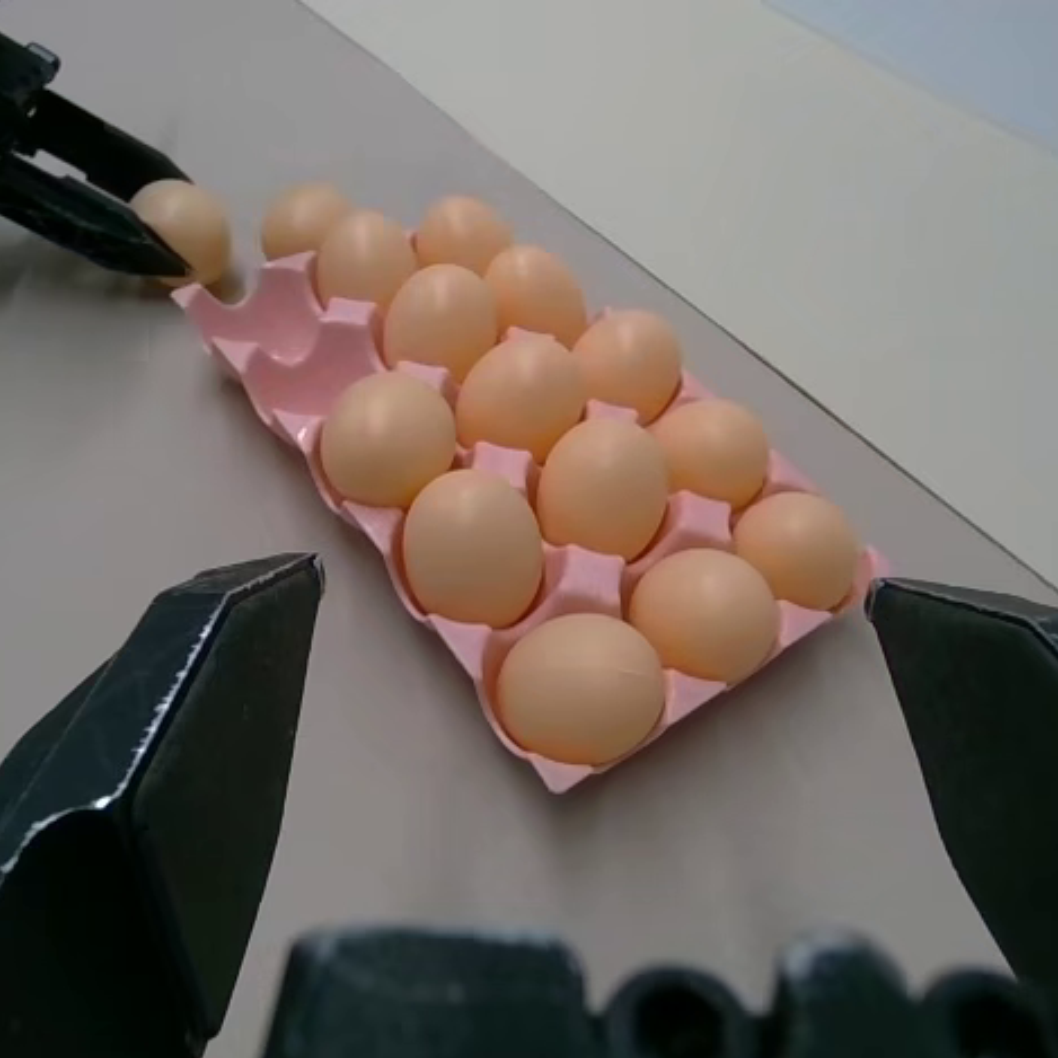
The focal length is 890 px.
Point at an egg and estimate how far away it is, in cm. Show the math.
Pixel: (583, 682)
Edge pixels: (524, 747), (638, 634)
Apparent size = sqrt((638 - 524)^2 + (747 - 634)^2) = 161 px
True size: about 4.1 cm
Depth = focal length * true size / apparent size = 890 * 4.1 / 161 = 22.7 cm
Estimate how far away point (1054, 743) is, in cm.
7.0
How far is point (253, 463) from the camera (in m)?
0.316
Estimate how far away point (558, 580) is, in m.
0.254
